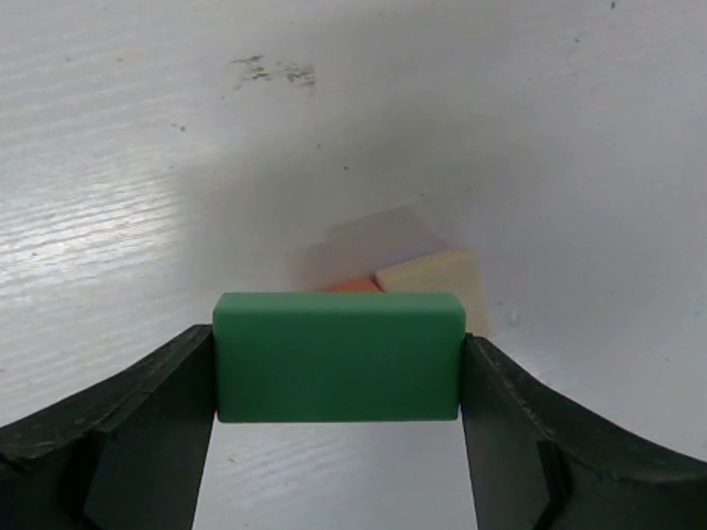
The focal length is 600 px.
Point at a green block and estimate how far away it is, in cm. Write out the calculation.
Position in the image: (306, 357)
Edge pixels: (338, 294), (338, 420)
Apparent size = 420 − 294 = 126 px
Physical size ≈ 3.1 cm
Depth = focal length × physical size / apparent size = 600 × 3.1 / 126 = 14.8 cm
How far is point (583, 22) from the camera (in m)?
0.21
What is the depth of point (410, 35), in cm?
20.2
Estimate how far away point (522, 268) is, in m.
0.22
